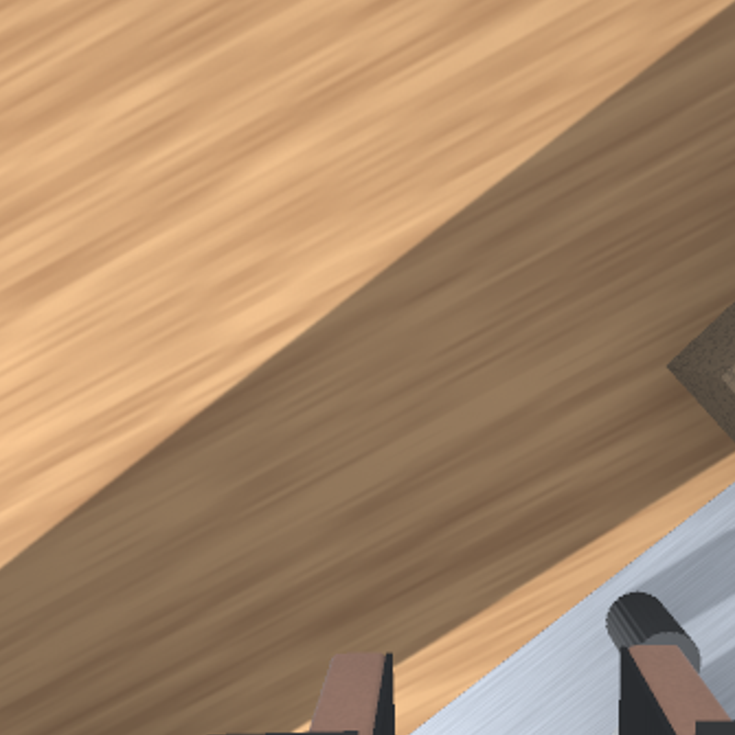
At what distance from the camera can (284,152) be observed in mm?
173

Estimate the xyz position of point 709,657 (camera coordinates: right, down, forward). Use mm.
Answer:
(102, 87, 173)

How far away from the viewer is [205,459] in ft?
0.596

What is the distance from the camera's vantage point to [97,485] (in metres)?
0.185

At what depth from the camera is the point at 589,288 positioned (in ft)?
0.554

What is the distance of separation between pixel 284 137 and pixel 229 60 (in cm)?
2.3

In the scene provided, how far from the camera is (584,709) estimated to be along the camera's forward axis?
178 mm

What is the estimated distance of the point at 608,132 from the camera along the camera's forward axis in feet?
0.543

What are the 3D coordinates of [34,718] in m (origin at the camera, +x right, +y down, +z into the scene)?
(-0.095, 0.102, 0.192)

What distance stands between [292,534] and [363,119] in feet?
0.372

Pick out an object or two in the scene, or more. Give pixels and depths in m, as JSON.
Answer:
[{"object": "cap", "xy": [648, 626], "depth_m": 0.155}]

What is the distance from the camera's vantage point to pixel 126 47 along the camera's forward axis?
0.175 meters

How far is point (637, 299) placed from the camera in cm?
16.8
